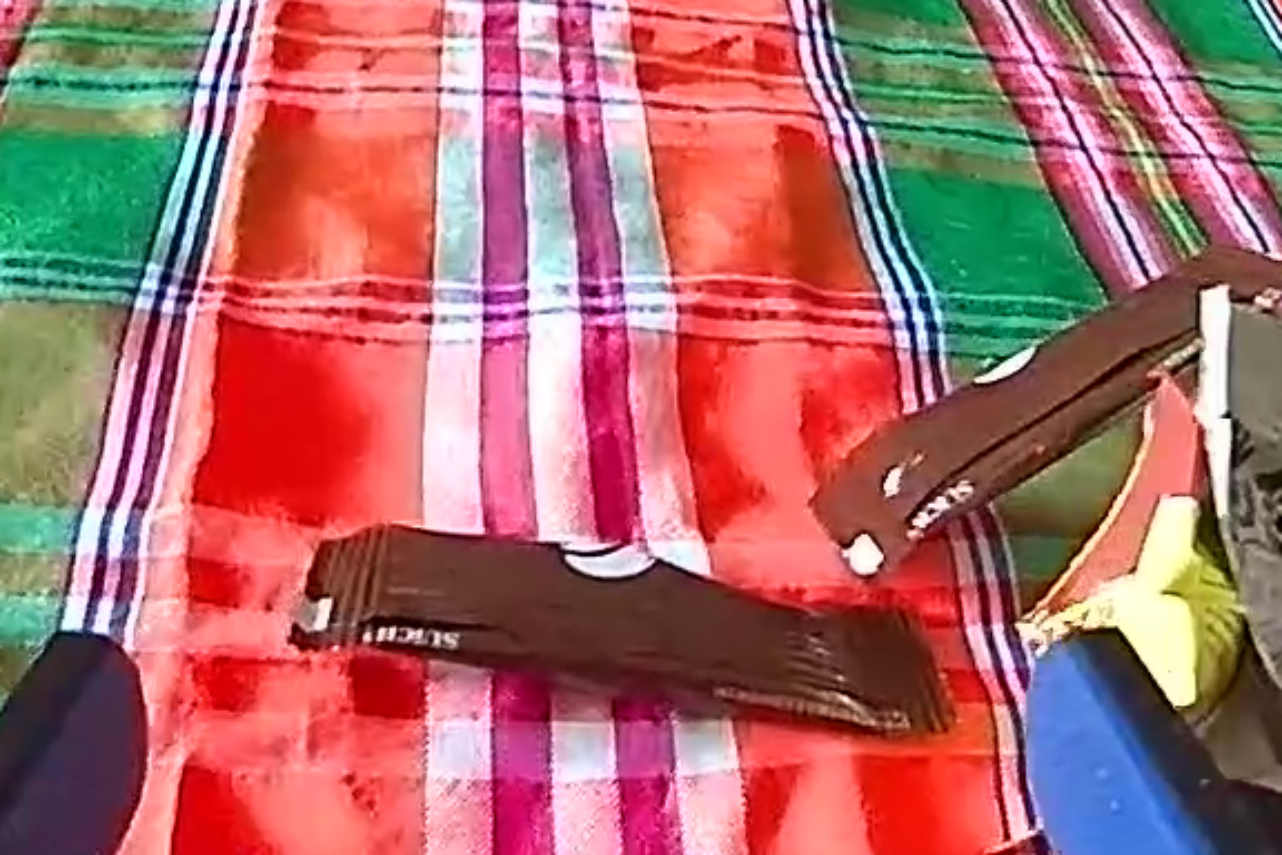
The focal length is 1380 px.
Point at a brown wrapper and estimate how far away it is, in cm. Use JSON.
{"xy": [492, 602], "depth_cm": 18.3}
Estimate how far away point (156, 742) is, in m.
0.170
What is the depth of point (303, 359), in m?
0.225
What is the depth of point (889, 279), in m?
0.261
